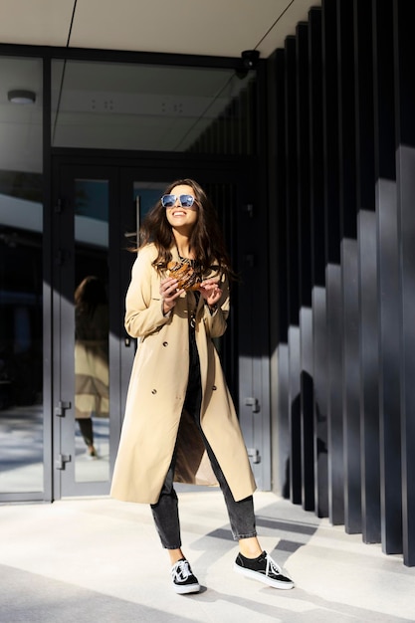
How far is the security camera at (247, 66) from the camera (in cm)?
560.5
